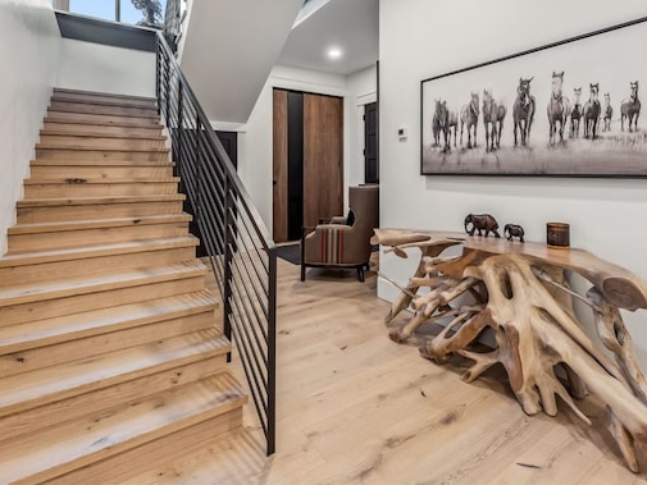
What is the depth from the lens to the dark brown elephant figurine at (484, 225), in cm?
241.3
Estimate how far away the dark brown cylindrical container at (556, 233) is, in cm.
199.8
